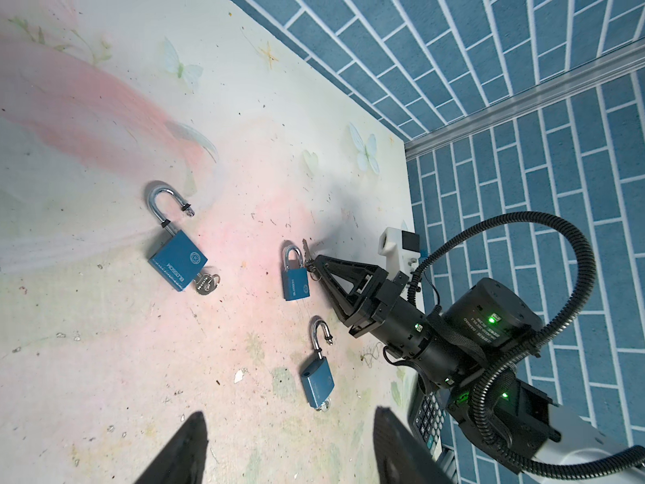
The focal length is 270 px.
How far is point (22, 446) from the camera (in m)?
0.161
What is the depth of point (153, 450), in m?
0.210
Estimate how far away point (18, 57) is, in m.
0.182
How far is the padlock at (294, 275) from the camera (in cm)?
32.4
